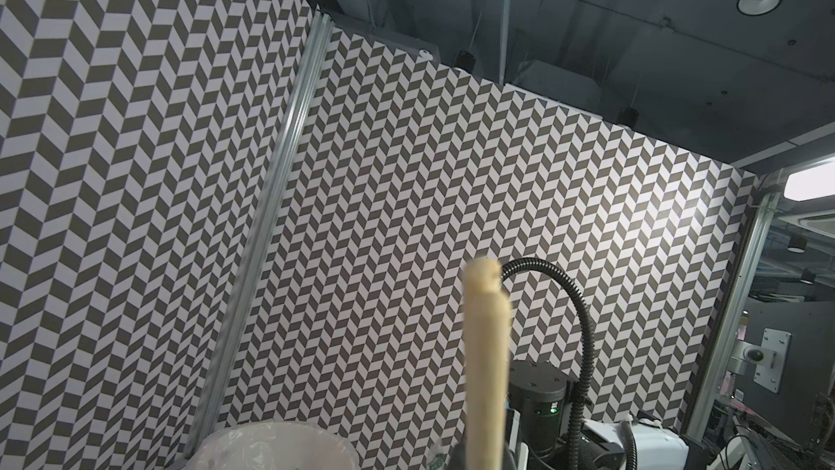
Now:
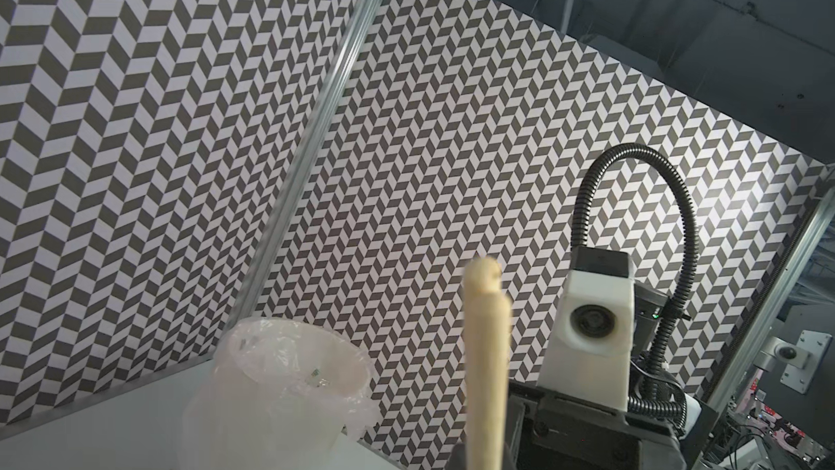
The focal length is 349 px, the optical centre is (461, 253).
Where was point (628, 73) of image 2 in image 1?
[567, 114]
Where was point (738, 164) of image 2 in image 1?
[681, 184]
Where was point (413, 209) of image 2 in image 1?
[378, 272]
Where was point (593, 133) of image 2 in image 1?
[544, 174]
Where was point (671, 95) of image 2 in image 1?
[610, 129]
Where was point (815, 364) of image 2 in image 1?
[781, 362]
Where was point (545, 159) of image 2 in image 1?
[502, 204]
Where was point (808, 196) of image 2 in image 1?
[746, 205]
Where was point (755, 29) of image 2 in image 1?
[674, 39]
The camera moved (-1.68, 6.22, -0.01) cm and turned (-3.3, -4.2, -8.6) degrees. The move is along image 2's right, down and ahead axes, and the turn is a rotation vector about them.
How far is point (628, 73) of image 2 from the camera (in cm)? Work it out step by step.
Same point in image 1: (567, 114)
Lens distortion: small, but non-square pixels can throw off triangulation
Depth ≈ 68.7 cm
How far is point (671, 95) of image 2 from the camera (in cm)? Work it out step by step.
Same point in image 1: (610, 129)
Lens distortion: small, but non-square pixels can throw off triangulation
Depth ≈ 68.1 cm
